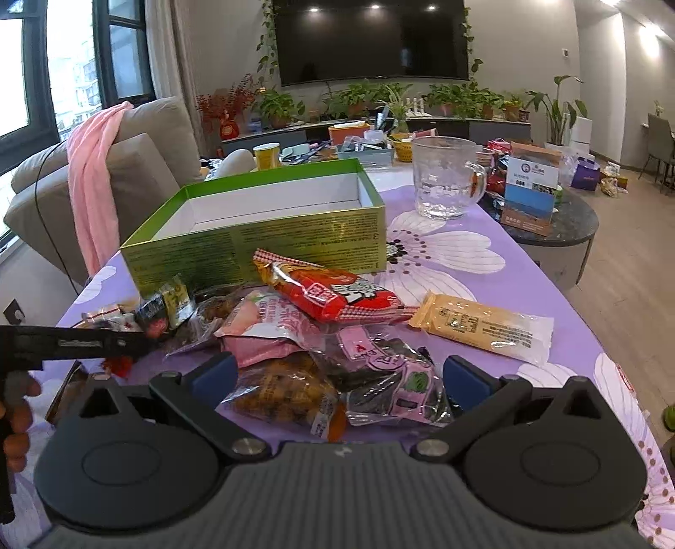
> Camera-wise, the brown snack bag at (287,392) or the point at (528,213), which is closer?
The closer one is the brown snack bag at (287,392).
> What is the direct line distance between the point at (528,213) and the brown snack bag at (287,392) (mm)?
I get 789 mm.
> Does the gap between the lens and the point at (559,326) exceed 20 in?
No.
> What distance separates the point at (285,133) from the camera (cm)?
222.4 cm from the camera.
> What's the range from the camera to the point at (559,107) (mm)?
The camera is 2126 mm from the point at (559,107).
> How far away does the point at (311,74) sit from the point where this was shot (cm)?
213.5 cm from the camera.
